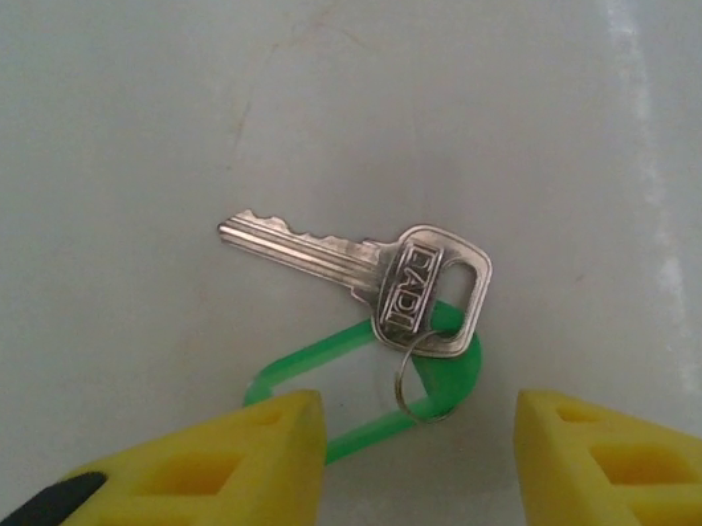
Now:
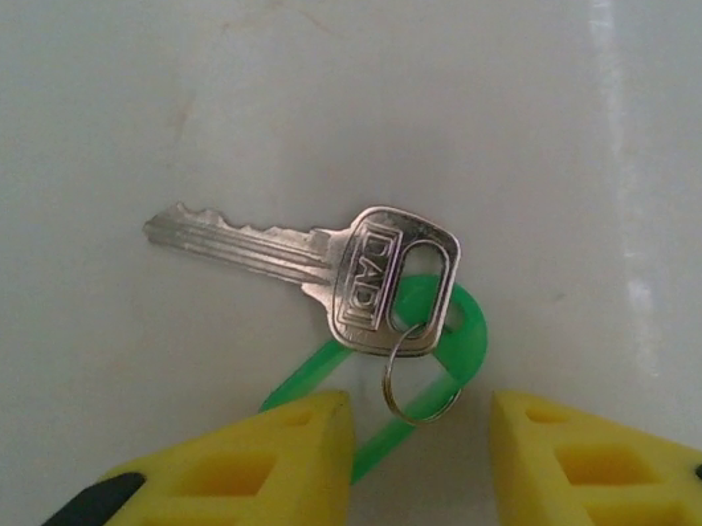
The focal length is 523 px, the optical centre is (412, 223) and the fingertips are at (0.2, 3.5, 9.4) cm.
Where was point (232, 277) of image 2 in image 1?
[291, 277]
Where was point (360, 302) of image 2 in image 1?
[403, 307]
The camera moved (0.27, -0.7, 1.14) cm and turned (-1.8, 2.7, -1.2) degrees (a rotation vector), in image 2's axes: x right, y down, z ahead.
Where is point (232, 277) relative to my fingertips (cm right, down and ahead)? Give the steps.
In image 1: (291, 277)
Lens distortion: small
With the camera's turn undone = (291, 277) rotated by (1.8, -2.7, 1.2) degrees = (264, 258)
Shift in x = 264 - 232 = 32 px
Pixels from centre = 264 - 412 = -148 px
Depth = (focal length * move right - pixels from centre * move ahead) / shift = (523 * 0.27 - (-148) * 1.14) / 32 = (141.21 - (-168.72)) / 32 = 309.93 / 32 = 9.7 cm
Right of the camera = (x - centre x) * depth / focal length = (232 - 412) * 9.7 / 523 = -3.3 cm
Down from the camera = (y - centre y) * depth / focal length = (277 - 223) * 9.7 / 523 = 1.0 cm
Offset = (right, down, depth) - fingertips = (-3.3, 1.0, 9.7) - (0.2, 3.5, 9.4) = (-3.5, -2.5, 0.3) cm
If I closed now, would that point be between the fingertips? no
